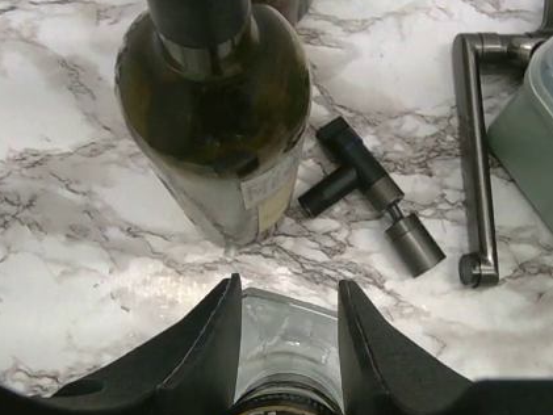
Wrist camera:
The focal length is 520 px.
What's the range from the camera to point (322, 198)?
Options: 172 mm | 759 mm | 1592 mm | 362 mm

362 mm

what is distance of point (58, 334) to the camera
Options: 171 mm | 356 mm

356 mm

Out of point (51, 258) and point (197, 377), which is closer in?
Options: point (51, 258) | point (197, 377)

point (197, 377)

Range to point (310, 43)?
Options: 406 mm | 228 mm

406 mm

